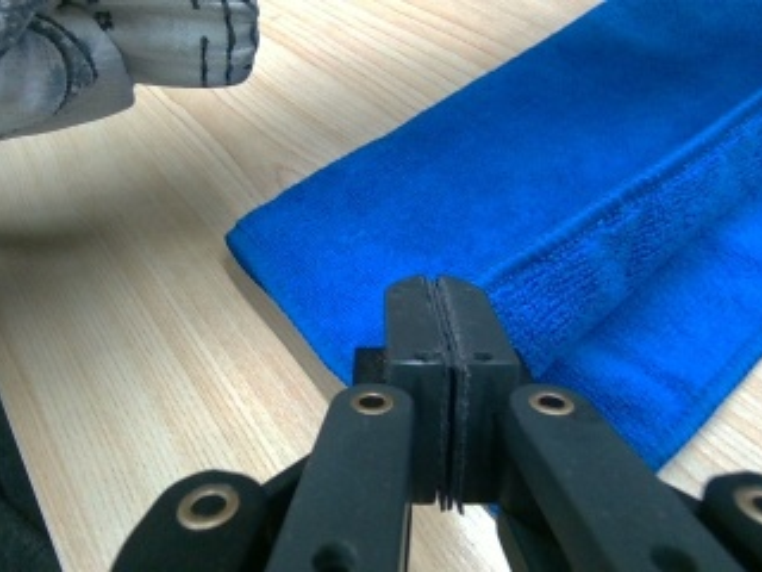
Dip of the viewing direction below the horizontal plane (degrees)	54
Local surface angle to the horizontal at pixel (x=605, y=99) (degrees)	2
